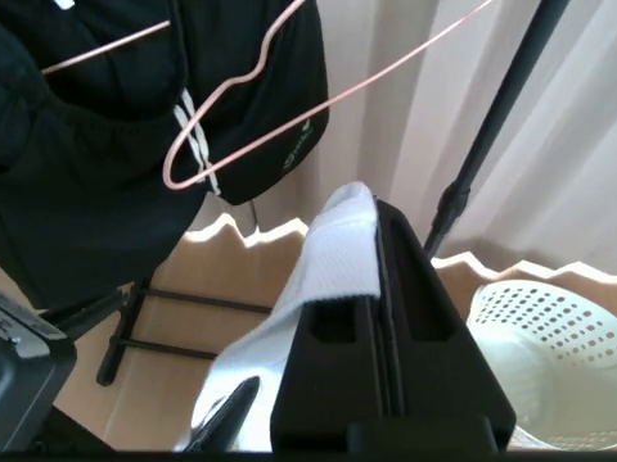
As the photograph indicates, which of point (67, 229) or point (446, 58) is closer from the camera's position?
point (67, 229)

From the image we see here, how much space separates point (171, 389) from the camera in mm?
1221

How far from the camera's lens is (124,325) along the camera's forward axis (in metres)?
1.283

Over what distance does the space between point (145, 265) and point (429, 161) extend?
0.726m

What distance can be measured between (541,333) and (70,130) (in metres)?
1.260

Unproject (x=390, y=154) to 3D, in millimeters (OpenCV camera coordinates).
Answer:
(207, -193, 1042)

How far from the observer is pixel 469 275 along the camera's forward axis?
4.565 ft

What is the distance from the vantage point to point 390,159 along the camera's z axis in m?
1.055

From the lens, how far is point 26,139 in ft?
1.382

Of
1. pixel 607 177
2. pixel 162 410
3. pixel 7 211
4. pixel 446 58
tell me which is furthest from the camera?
pixel 162 410

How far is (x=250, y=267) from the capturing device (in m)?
1.414

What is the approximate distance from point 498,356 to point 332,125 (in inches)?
33.69

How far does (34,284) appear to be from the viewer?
1.995 ft

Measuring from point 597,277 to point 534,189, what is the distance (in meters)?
0.574

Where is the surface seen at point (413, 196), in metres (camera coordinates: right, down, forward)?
(0.305, -0.100, 1.195)

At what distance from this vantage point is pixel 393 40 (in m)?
0.796

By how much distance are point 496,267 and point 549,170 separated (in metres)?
0.517

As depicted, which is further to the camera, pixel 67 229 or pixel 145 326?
pixel 145 326

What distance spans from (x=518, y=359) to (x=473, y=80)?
2.814 ft

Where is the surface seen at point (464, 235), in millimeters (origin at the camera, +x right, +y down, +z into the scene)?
(498, 13, 1303)

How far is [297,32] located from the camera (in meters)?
0.540

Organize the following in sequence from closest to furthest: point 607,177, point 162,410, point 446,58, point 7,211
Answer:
point 7,211 < point 446,58 < point 607,177 < point 162,410

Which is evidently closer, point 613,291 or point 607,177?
point 607,177
